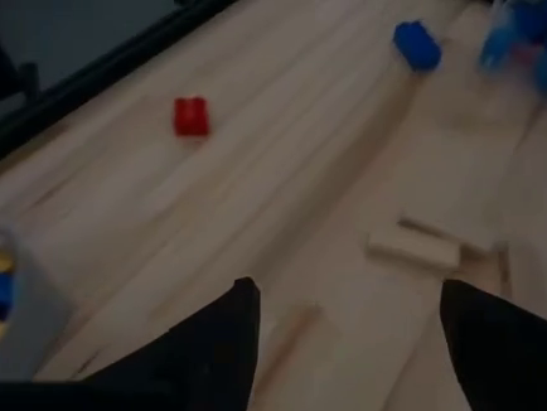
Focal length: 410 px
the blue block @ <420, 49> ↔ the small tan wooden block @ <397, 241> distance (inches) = 10.3
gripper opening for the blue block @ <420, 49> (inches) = 1.5
